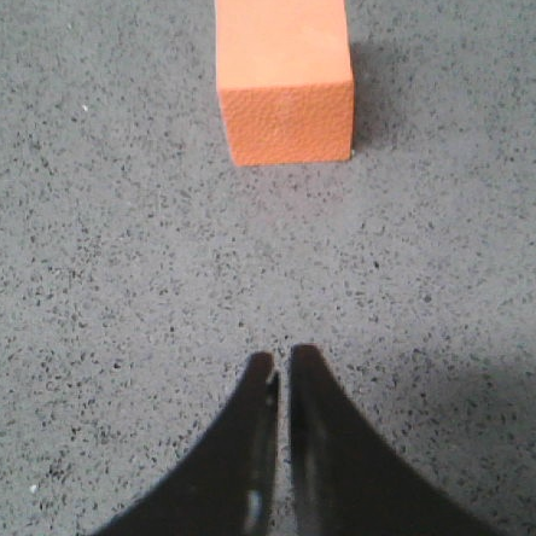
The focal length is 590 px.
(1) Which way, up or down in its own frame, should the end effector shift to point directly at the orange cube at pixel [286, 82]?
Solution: up
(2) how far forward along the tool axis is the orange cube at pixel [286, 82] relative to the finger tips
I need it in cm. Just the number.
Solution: 15.7
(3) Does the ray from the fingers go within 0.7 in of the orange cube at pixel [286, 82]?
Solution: no
